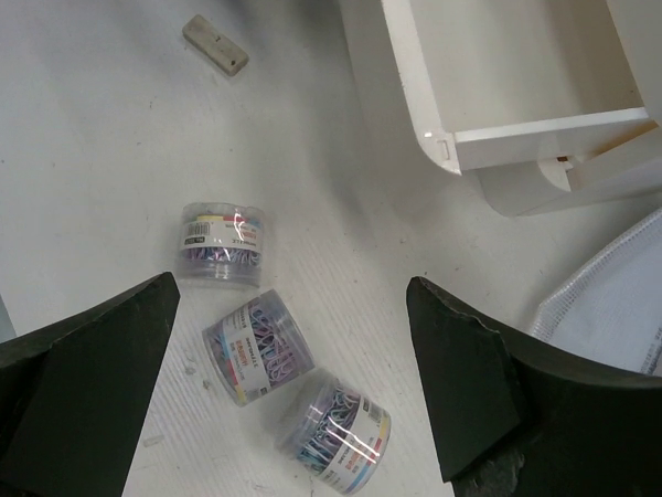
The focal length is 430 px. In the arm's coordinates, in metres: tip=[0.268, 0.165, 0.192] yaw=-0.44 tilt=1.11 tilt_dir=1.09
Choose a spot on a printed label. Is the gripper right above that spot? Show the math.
Printed label: at (356, 458)
Where the gripper would land: (282, 308)
Gap right in the picture ≈ 0.045 m
Gap up in the picture ≈ -0.086 m
Picture right, in the arm's axes = (cos(yaw), sin(yaw)) = (cos(-0.44), sin(-0.44)) = (0.905, -0.426)
Picture up, in the arm's axes = (-sin(yaw), cos(yaw)) = (0.426, 0.905)
Move = gap right * picture right + gap up * picture up = 0.045 * (0.905, -0.426) + (-0.086) * (0.426, 0.905) = (0.004, -0.097) m
New position = tip + move = (0.268, 0.165) + (0.004, -0.097) = (0.272, 0.068) m
Distance to move = sqrt(0.004^2 + (-0.097)^2) = 0.097 m
Lined up (within 0.02 m)? 0.097 >= 0.02, so no
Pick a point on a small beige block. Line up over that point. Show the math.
Small beige block: at (222, 50)
Where the gripper would land: (282, 308)
Gap right in the picture ≈ -0.052 m
Gap up in the picture ≈ 0.205 m
Picture right, in the arm's axes = (cos(yaw), sin(yaw)) = (cos(-0.44), sin(-0.44)) = (0.905, -0.426)
Picture up, in the arm's axes = (-sin(yaw), cos(yaw)) = (0.426, 0.905)
Move = gap right * picture right + gap up * picture up = -0.052 * (0.905, -0.426) + 0.205 * (0.426, 0.905) = (0.040, 0.208) m
New position = tip + move = (0.268, 0.165) + (0.040, 0.208) = (0.308, 0.373) m
Distance to move = sqrt(0.040^2 + 0.208^2) = 0.212 m
Lined up already (within 0.02 m)? 0.212 >= 0.02, so no
